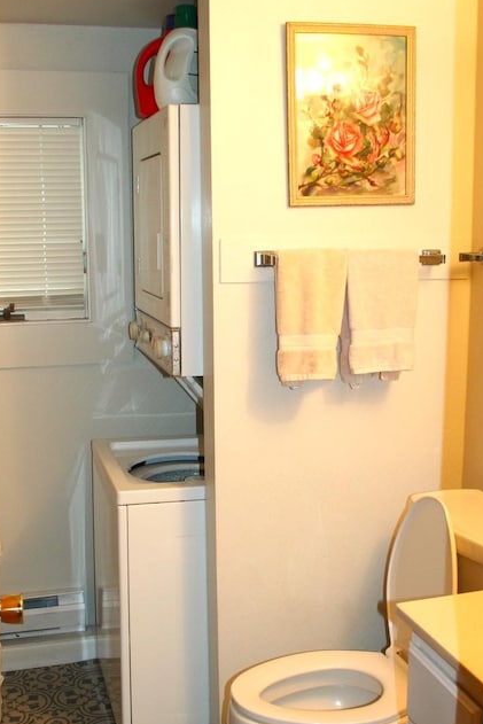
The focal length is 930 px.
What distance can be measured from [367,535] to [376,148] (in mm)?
1126

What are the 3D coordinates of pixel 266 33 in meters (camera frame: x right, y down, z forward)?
(0.07, -0.87, 2.54)

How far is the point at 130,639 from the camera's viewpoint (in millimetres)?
2739

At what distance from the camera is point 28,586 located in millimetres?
3470

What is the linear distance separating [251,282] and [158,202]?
1.44ft

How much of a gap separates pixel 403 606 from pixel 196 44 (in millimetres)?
1712

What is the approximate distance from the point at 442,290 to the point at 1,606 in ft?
5.98

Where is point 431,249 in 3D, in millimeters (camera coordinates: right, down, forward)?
(553, -325, 2724)

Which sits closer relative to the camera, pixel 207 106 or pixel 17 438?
pixel 207 106

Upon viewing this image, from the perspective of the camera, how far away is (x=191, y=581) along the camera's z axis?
277 cm

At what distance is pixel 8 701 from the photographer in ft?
10.3

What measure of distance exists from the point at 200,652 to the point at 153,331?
3.34ft

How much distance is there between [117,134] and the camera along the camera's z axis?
3.40 metres

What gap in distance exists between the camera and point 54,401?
11.2 feet

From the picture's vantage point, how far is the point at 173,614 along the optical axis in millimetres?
2766

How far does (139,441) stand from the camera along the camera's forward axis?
10.8 feet

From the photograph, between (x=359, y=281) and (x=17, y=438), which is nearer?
(x=359, y=281)

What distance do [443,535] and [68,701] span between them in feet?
5.17

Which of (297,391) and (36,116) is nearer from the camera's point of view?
(297,391)

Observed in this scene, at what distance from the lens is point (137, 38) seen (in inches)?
133

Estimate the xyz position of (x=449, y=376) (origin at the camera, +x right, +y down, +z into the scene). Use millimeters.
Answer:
(632, 46, 2827)
